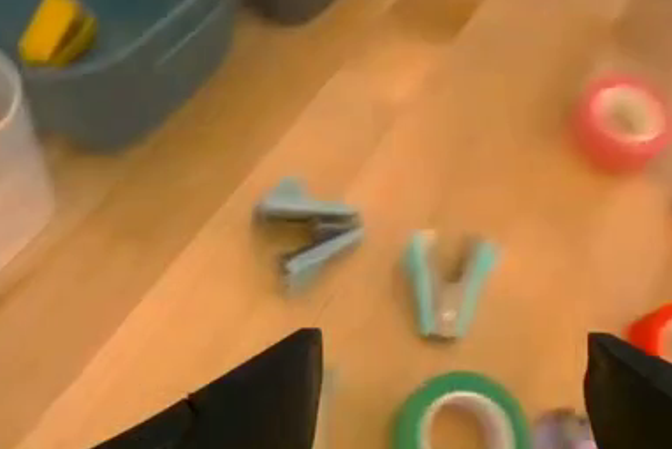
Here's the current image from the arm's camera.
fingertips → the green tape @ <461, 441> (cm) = 18
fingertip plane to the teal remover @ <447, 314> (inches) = 6
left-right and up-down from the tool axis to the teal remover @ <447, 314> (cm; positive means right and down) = 1, 7
